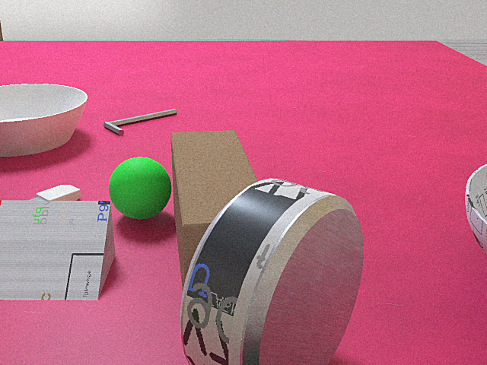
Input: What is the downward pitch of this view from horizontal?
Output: 23 deg
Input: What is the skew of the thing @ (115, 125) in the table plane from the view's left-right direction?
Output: 39 deg
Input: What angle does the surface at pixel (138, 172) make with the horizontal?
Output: 37 deg
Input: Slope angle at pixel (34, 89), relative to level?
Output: 70 deg
